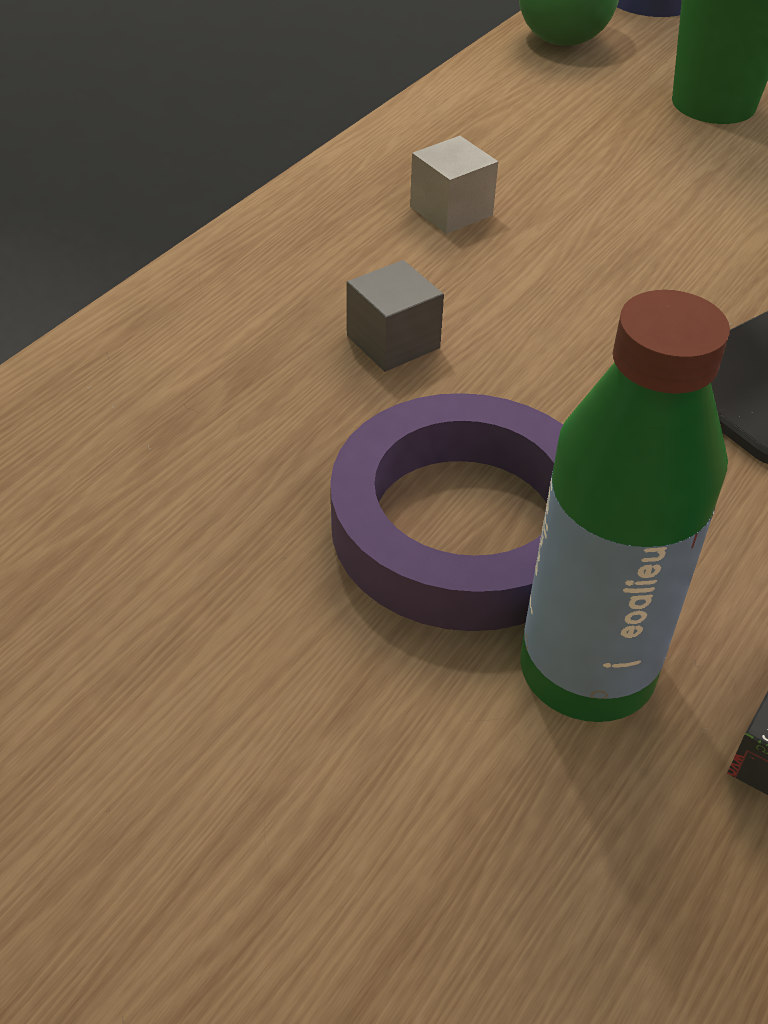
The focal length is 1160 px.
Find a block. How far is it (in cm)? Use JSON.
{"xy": [394, 315], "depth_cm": 53.0}
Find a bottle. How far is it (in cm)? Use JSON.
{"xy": [628, 511], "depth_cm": 34.0}
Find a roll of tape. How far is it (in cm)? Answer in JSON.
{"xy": [411, 564], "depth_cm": 43.8}
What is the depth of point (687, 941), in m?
0.365
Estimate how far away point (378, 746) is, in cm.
41.1
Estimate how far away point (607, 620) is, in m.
0.377
